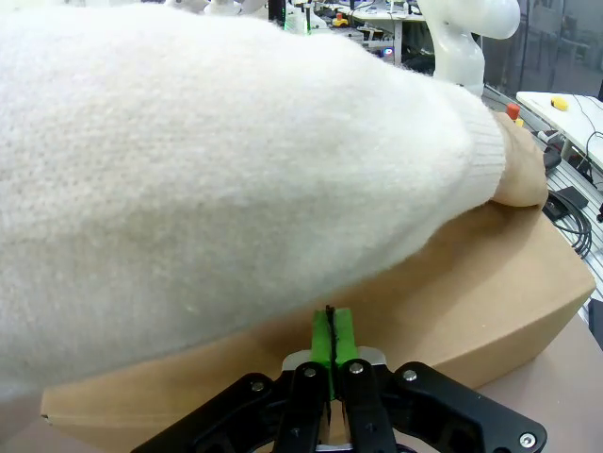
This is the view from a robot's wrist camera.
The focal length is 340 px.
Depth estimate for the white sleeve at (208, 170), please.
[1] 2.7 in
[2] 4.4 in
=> [1]
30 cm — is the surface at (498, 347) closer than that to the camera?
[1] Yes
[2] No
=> [1]
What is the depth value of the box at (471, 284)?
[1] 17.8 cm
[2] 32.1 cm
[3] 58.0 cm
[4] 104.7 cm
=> [1]
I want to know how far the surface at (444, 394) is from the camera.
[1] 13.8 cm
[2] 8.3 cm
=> [2]
